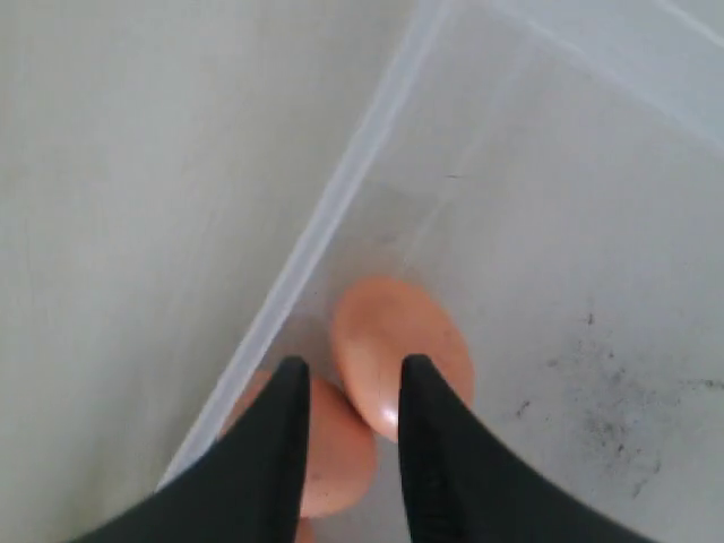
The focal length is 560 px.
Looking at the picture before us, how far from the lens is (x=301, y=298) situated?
0.664 ft

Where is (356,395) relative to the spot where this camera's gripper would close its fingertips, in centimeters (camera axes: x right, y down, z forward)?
(-0.1, 1.4, 5.3)

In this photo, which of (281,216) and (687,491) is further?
(687,491)

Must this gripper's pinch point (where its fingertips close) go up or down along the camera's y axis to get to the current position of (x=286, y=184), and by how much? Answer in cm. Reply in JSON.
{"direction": "up", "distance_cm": 5.4}

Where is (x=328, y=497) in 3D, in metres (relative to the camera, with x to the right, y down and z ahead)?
(-0.010, 0.078, 0.175)

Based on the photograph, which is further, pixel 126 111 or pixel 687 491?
pixel 687 491

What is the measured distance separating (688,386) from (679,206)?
0.074 m

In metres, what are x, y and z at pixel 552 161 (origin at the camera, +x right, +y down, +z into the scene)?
(0.069, -0.031, 0.202)

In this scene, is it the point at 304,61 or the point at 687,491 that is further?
the point at 687,491

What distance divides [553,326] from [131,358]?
15.6 centimetres

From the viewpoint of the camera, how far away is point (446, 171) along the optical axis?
0.199 m

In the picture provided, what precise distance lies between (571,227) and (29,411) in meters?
0.206

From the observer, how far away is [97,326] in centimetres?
19.6

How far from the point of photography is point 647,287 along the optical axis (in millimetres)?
216

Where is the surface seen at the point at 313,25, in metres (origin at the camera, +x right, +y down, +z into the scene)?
(-0.016, -0.074, 0.188)

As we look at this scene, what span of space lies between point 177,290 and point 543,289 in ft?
0.441

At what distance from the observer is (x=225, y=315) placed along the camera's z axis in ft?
0.658

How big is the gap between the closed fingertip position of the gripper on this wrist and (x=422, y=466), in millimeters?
30

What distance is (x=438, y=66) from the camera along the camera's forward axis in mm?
192

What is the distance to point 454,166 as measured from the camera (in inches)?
7.84

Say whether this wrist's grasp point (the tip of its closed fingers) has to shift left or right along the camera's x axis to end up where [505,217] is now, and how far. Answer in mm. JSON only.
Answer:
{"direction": "right", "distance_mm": 53}

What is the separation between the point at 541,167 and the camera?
20.2 cm

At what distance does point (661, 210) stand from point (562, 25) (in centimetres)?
7.8

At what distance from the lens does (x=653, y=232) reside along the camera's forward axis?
21.2 centimetres

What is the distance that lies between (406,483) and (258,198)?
11.6 cm
